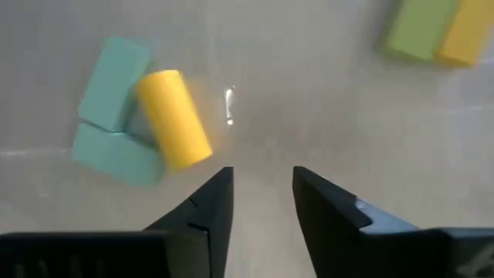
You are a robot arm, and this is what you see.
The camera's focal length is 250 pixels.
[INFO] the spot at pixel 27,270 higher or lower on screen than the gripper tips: lower
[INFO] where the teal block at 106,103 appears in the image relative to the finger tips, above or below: above
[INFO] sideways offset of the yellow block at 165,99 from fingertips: 0.063 meters left
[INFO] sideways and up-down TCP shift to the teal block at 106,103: 0.114 meters left, 0.014 meters up
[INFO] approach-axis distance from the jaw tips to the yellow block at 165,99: 0.066 meters
